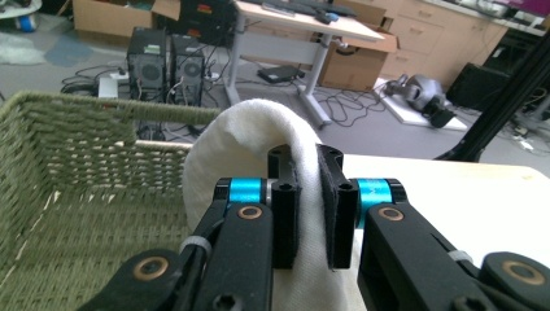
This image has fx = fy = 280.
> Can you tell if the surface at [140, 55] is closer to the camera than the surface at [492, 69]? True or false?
true
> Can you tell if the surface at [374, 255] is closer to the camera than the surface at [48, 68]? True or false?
true
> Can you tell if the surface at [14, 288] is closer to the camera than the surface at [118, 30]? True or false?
true
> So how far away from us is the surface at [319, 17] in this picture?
roughly 145cm
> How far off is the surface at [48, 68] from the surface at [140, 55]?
roughly 82cm
